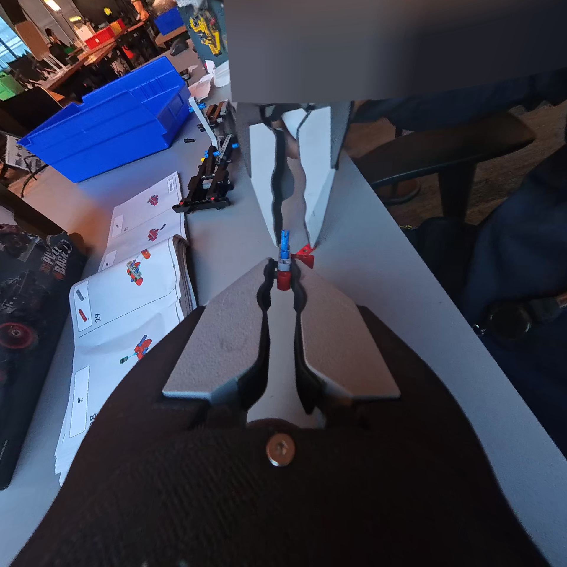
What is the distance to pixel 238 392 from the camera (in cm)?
6.8

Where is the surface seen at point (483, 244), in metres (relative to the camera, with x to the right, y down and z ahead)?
(0.185, -0.036, 0.220)

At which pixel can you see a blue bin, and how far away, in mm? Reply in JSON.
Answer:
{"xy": [107, 128], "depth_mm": 445}

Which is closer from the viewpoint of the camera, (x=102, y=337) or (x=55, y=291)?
(x=102, y=337)

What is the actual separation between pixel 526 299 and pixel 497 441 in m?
0.120

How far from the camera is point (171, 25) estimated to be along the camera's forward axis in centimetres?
196.5

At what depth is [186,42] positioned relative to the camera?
110.5 centimetres

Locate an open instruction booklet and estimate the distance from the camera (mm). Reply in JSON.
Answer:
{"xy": [138, 276], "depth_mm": 241}

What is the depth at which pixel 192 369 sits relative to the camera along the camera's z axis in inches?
2.77

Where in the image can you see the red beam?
[305, 256]

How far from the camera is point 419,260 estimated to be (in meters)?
0.184

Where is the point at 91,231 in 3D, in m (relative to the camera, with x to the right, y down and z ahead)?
(-0.314, -0.086, 0.389)

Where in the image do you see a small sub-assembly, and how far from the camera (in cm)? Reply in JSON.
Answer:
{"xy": [283, 276], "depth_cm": 13.4}

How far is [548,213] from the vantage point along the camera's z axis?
0.178 meters

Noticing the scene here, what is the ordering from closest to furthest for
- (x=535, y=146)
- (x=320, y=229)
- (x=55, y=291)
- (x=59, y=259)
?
(x=320, y=229), (x=55, y=291), (x=59, y=259), (x=535, y=146)

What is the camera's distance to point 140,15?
4082 mm

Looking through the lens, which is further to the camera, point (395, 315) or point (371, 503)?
point (395, 315)

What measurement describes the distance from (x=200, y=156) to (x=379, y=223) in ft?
1.150

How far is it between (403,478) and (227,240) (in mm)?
254

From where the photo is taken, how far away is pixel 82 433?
19.0 centimetres

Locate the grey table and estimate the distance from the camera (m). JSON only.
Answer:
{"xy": [383, 306], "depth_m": 0.173}

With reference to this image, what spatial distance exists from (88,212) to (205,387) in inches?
20.67
